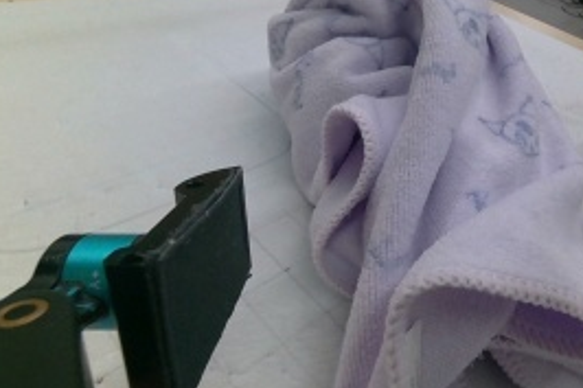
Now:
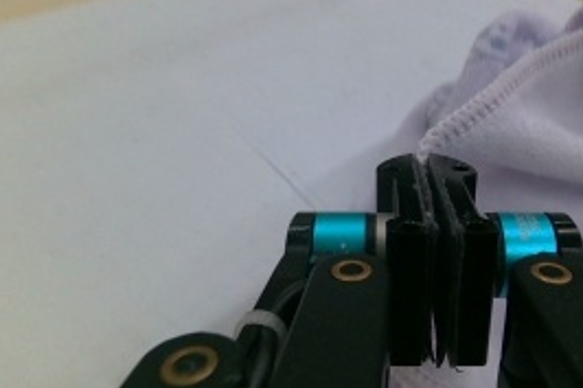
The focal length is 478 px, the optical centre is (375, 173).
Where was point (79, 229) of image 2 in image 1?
[85, 110]
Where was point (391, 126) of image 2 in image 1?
hidden
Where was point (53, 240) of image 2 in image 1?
[63, 114]
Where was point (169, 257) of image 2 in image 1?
[155, 131]
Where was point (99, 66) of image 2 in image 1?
[110, 27]
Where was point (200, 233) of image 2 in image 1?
[182, 120]
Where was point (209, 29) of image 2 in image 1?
[201, 14]
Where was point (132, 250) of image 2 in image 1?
[126, 125]
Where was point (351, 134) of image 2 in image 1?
hidden
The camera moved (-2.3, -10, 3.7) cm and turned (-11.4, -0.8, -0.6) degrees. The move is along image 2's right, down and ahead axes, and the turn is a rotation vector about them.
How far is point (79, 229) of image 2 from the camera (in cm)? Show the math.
In image 1: (85, 110)
Lens distortion: small
Corrected for the turn = (85, 110) rotated by (11.4, 0.8, 0.6) degrees = (82, 7)
Parallax in y = 7 - 229 = -222 px
Pixels from centre = 7 - 173 = -166 px
Depth = (focal length * move down - pixels from centre * move ahead) / parallax = (478 * (-10) - (-166) * 3.7) / (-222) = (-4780 - (-614.2)) / (-222) = -4165.8 / (-222) = 18.8 cm
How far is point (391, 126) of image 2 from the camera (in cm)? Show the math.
In image 1: hidden, so can't triangulate
Depth: about 26.1 cm
